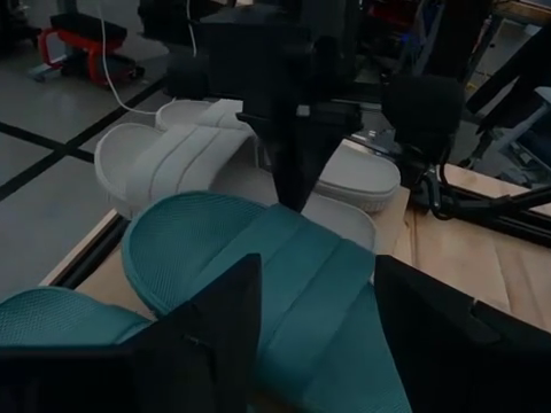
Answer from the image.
| proximity winner the point at column 366, row 279 vs the point at column 70, row 257 | the point at column 366, row 279 |
| proximity winner the point at column 146, row 69 vs the teal slides near column 296, row 275 | the teal slides near column 296, row 275 |
| proximity winner the point at column 39, row 21 vs the point at column 110, row 321 | the point at column 110, row 321 |
